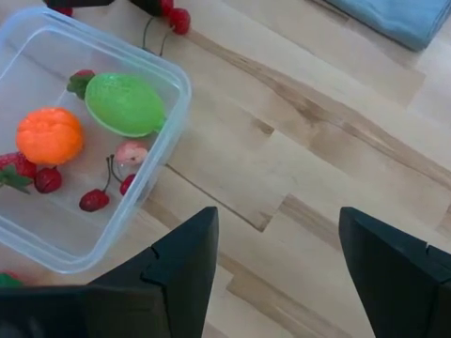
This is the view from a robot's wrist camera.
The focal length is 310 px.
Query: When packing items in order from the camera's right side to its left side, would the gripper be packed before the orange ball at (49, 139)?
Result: Yes
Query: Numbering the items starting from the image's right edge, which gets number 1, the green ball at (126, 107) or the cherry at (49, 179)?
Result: The green ball
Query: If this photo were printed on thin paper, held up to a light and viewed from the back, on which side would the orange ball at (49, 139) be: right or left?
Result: Right
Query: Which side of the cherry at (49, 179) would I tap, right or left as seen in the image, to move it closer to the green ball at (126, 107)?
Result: Left
